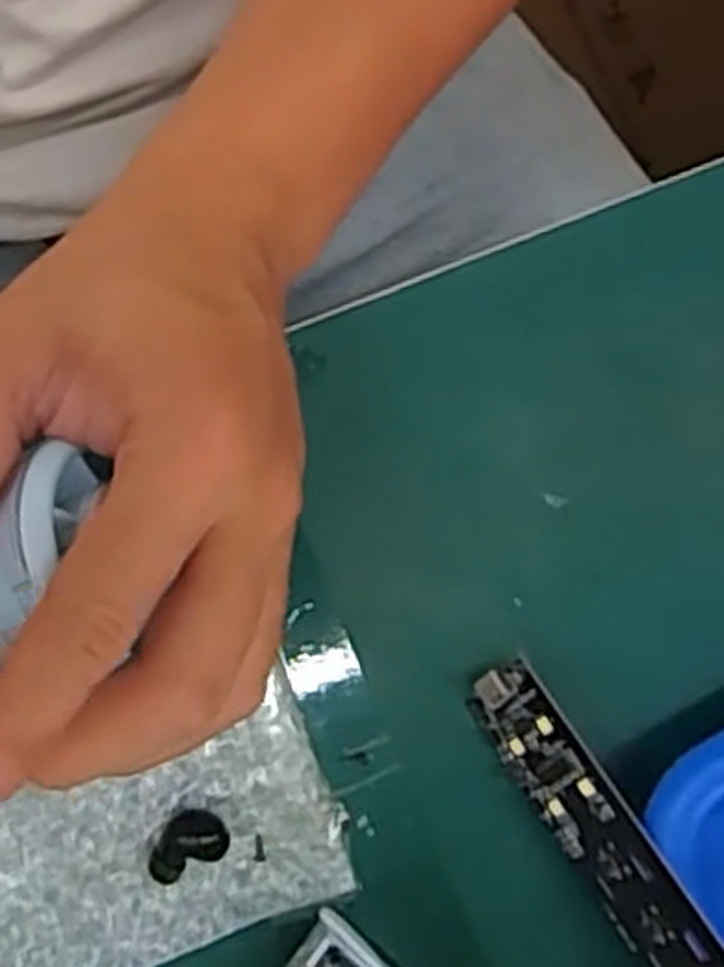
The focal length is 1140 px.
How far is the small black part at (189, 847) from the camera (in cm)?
27.7
